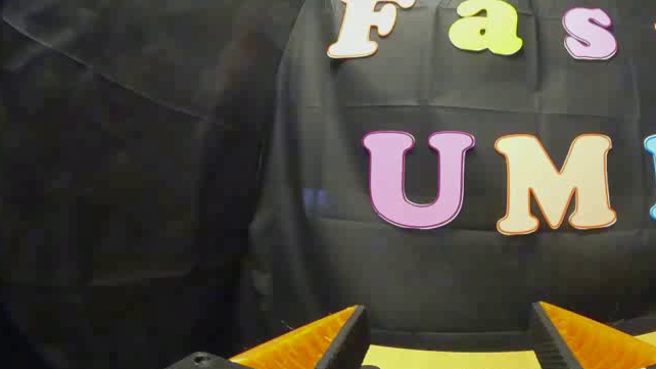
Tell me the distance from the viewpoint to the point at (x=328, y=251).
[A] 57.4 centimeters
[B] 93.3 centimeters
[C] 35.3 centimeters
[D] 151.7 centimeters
[B]

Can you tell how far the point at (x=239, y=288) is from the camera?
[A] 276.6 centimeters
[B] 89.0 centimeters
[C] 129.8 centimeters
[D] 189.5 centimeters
[B]

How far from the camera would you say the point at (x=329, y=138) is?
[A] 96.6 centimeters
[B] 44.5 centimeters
[A]

